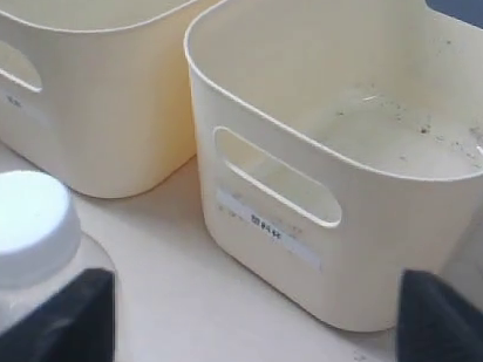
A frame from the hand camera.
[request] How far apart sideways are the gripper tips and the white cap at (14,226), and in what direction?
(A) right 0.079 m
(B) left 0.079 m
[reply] (B) left 0.079 m
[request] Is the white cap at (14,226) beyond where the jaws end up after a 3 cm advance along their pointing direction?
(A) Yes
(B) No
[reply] (A) Yes
